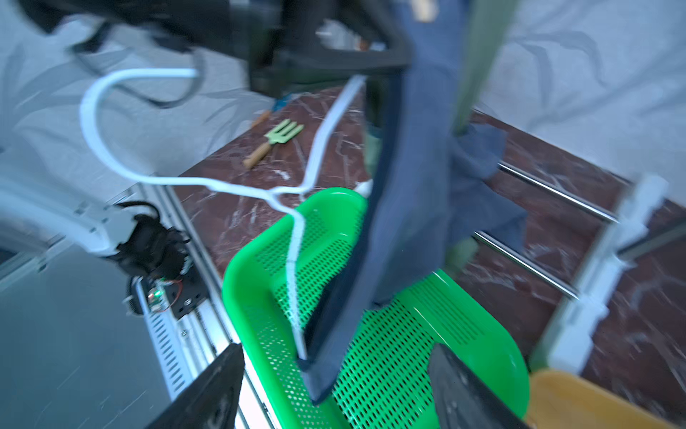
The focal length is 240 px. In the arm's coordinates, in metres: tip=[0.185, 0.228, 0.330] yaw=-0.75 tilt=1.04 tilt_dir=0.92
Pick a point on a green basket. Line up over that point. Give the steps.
Green basket: pixel (382, 390)
Where the gripper would land: (369, 373)
Offset right in the image ≈ 0.016 m
Offset up in the image ≈ -0.020 m
Image right, in the arm's axes = (cos(yaw), sin(yaw)) = (cos(-0.75), sin(-0.75)) = (0.732, -0.682)
Image up, in the arm's axes = (-sin(yaw), cos(yaw)) = (0.682, 0.732)
Move = offset right · image right + offset up · image up = 0.016 · (0.732, -0.682) + (-0.020) · (0.682, 0.732) = (-0.002, -0.026) m
New position = tip + move = (0.185, 0.228) + (-0.002, -0.026) = (0.183, 0.202) m
Distance to move = √((-0.002)² + (-0.026)²) = 0.026 m
Already lined up (within 0.02 m)? 0.026 ≥ 0.02, so no
